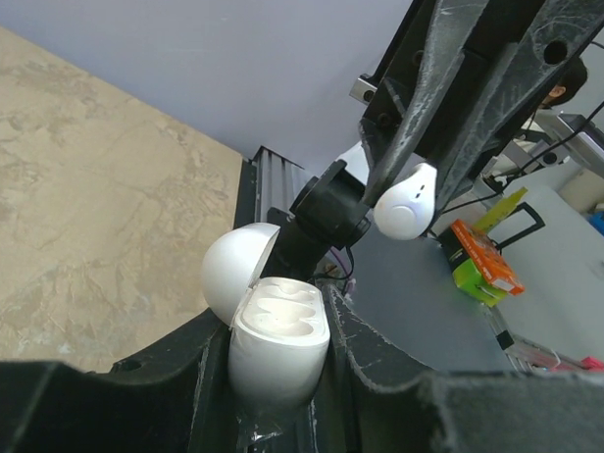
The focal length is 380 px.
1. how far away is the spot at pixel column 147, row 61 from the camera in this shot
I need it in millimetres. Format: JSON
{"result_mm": 624}
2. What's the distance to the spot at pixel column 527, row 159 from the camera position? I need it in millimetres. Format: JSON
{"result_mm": 741}
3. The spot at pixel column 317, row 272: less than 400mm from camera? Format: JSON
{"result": false}
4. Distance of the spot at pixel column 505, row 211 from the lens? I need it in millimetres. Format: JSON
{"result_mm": 893}
